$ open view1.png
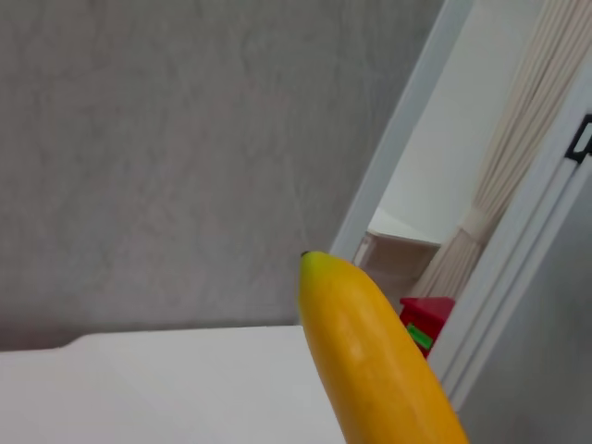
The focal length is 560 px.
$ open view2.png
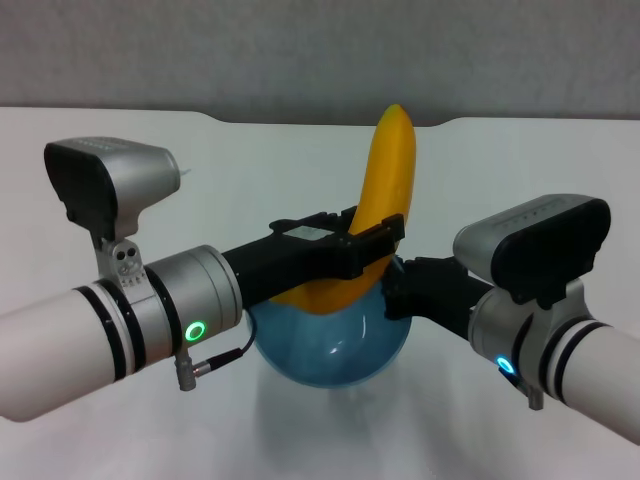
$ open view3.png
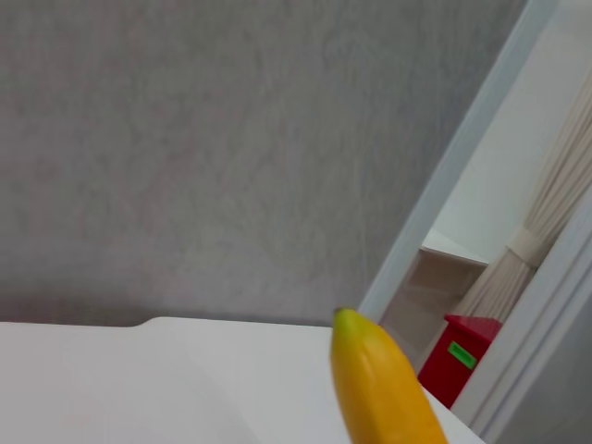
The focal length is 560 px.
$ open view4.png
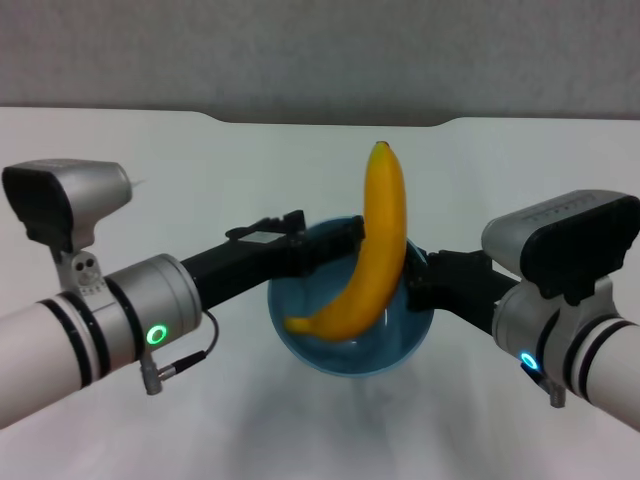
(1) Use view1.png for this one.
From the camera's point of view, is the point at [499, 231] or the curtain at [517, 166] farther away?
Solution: The curtain at [517, 166].
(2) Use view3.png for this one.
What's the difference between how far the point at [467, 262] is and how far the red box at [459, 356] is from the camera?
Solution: 0.278 m.
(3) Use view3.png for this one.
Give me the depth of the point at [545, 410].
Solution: 1.579 m.
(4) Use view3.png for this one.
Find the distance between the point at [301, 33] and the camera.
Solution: 0.576 m.
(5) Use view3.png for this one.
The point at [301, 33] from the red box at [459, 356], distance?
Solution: 1.288 m.
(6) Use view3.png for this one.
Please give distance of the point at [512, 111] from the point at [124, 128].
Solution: 1.697 m.
